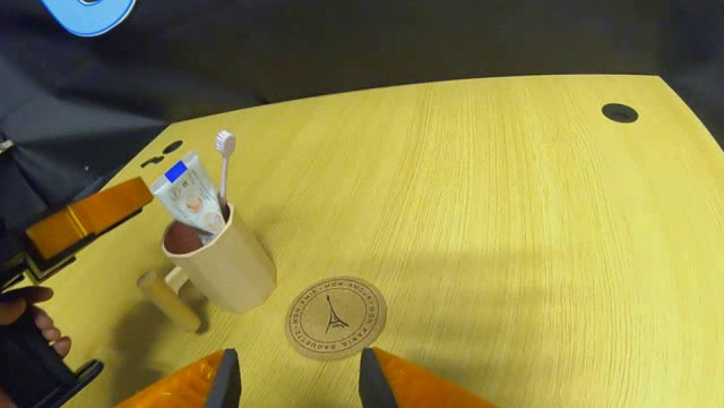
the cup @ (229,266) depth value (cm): 30
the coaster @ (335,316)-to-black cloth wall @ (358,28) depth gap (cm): 22
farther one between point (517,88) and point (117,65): point (117,65)
